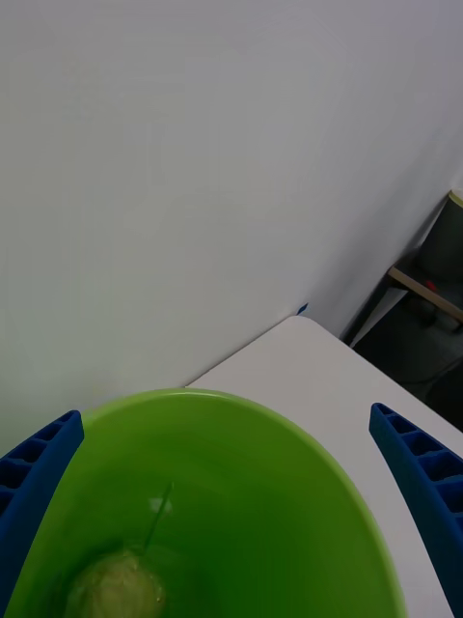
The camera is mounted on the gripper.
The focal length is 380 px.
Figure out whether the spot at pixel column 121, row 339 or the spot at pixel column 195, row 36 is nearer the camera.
The spot at pixel column 195, row 36

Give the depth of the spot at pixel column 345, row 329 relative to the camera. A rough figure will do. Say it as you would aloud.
One thousand one hundred seventy-five millimetres

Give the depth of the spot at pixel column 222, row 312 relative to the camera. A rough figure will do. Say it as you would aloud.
Four hundred forty-one millimetres

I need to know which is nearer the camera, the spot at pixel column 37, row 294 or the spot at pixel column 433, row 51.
The spot at pixel column 37, row 294

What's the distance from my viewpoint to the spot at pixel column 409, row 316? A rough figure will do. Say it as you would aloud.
Two thousand two hundred sixty-five millimetres

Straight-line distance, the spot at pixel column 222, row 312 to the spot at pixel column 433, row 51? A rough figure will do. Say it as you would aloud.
Three hundred ninety millimetres

